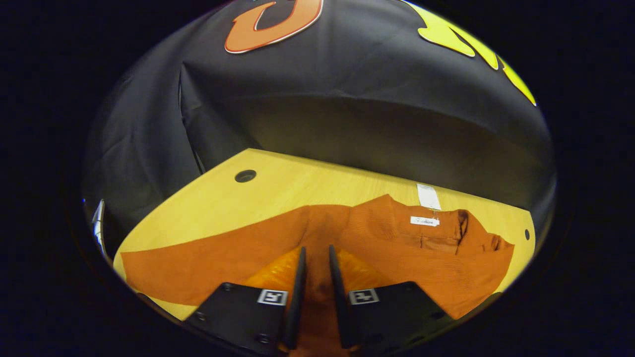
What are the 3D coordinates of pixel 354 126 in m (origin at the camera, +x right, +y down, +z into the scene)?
(0.068, -0.118, 0.270)

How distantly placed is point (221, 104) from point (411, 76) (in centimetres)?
43.4

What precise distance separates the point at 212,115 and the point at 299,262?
0.47 metres

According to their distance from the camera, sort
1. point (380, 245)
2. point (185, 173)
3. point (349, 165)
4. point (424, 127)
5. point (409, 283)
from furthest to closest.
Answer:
point (185, 173) > point (349, 165) > point (424, 127) > point (380, 245) > point (409, 283)

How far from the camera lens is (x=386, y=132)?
25.3cm

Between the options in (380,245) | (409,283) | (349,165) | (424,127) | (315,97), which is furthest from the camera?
(349,165)

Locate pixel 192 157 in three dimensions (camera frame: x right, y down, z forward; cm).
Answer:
(-47.9, -10.7, 45.8)

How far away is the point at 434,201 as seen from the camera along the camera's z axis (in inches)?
10.04

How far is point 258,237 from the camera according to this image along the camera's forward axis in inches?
7.52

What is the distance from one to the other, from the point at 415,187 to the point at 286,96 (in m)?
0.34

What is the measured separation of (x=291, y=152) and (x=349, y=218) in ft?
0.83

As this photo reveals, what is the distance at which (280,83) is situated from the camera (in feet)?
0.81

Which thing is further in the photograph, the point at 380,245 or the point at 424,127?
the point at 424,127

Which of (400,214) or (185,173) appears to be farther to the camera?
(185,173)

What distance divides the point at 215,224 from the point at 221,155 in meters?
0.35

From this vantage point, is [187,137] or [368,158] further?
[187,137]

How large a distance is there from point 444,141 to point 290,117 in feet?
1.01

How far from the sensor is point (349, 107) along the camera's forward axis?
242mm

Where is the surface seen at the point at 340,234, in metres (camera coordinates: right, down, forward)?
(0.029, 0.078, 0.201)

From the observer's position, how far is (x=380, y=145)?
28.2cm

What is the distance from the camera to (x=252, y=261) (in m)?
0.16

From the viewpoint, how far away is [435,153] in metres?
0.24

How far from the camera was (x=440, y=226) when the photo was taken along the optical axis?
19.7 cm
